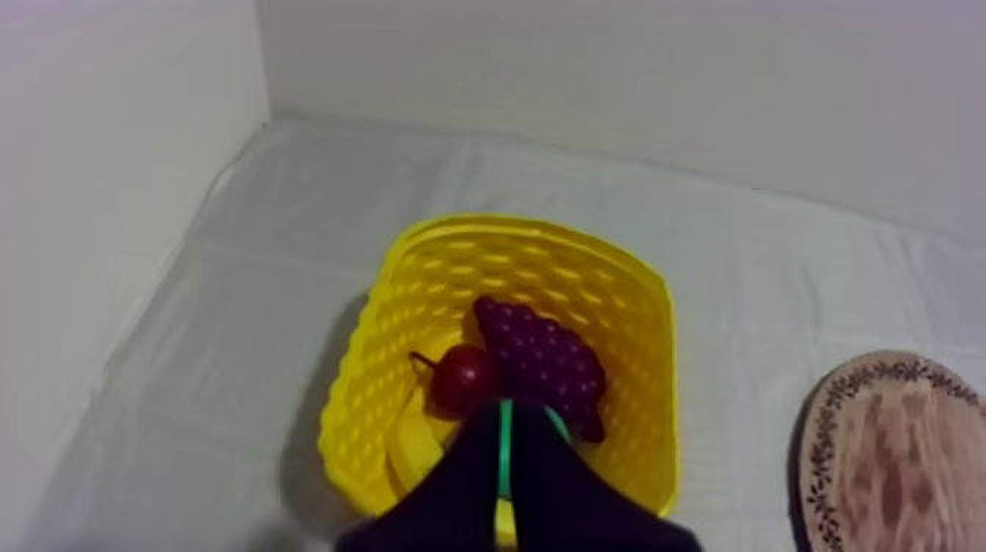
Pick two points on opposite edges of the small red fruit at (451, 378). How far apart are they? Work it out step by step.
Actual span ≈ 4.6 cm
Endpoints: (430, 388), (490, 360)
Apparent span = √((490 − 430)² + (388 − 360)²) = 66 px
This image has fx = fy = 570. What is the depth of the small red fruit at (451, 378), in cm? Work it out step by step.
Distance from the camera = focal length × actual span ÷ apparent span = 570 × 4.6 ÷ 66 = 39.7 cm
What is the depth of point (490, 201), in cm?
57.8
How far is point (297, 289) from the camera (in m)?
0.489
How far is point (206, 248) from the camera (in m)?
0.517
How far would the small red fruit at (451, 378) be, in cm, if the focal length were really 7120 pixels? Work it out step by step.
Distance from the camera = focal length × actual span ÷ apparent span = 7120 × 4.6 ÷ 66 = 496.2 cm
